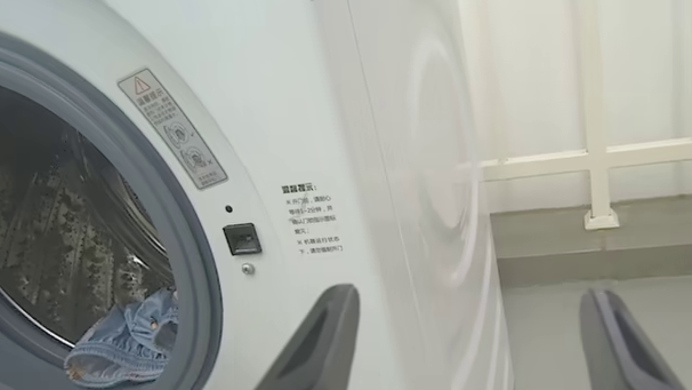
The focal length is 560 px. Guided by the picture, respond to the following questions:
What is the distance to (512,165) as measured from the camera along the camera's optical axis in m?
1.20

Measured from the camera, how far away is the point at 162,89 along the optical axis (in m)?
0.37

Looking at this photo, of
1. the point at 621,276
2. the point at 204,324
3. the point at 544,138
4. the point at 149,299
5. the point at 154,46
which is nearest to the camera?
the point at 154,46

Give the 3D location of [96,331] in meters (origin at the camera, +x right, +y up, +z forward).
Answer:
(-0.228, -0.127, 0.559)

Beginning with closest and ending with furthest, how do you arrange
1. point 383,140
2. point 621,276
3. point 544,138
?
point 383,140 < point 621,276 < point 544,138

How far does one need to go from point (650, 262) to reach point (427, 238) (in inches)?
31.45

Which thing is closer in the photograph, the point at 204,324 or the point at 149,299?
the point at 204,324

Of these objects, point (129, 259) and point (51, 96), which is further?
point (129, 259)

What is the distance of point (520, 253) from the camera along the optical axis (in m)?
1.14

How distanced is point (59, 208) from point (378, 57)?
1.298ft

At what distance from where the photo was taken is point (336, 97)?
0.32 m

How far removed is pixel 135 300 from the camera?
1.920 ft

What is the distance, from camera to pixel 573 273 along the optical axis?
1.09m

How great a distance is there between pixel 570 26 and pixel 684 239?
486 mm

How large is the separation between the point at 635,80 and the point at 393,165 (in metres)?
0.94

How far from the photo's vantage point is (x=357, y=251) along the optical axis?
1.124 feet

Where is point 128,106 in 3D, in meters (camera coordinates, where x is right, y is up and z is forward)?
(-0.131, 0.053, 0.384)

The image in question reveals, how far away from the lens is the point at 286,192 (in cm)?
34.5

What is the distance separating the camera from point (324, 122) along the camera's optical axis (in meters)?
0.32

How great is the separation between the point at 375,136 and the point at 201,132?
105 mm

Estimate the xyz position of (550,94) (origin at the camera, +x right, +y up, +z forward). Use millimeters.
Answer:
(430, 216, 1158)

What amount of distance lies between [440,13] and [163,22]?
0.992 ft

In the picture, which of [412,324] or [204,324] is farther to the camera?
[204,324]
